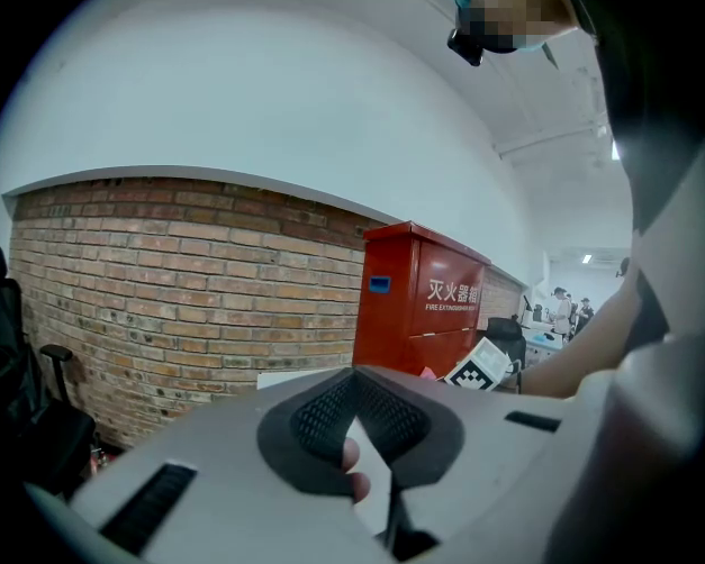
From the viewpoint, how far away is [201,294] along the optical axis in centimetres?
47.9

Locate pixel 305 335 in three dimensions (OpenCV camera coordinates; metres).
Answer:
(-0.190, 0.215, 0.655)

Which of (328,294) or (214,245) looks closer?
(214,245)

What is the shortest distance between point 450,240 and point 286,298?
0.56 m

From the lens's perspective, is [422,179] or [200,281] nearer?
[200,281]

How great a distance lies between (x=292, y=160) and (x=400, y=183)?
451mm

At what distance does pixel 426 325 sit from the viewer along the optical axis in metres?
0.34

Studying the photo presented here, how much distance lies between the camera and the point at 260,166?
1.369 feet

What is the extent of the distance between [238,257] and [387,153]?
2.382ft

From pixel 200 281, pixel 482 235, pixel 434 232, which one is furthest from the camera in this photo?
pixel 482 235

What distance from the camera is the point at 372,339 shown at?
38.9 cm

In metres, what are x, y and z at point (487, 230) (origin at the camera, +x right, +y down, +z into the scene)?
(1.053, -0.403, 1.099)

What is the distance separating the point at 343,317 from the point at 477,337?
1.10m

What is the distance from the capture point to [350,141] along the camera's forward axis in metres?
0.54

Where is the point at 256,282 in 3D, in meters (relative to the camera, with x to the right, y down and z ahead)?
(-0.343, 0.002, 0.566)

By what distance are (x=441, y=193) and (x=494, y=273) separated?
1.25 m

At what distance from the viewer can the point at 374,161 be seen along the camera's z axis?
598 mm

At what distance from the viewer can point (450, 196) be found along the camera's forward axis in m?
0.84

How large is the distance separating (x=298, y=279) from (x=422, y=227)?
48.4cm

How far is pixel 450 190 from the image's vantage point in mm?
841

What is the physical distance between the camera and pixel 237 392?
0.53m

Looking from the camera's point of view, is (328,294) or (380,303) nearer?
(380,303)

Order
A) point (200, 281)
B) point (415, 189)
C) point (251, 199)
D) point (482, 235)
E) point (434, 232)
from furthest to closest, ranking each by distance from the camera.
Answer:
point (482, 235) → point (415, 189) → point (251, 199) → point (200, 281) → point (434, 232)
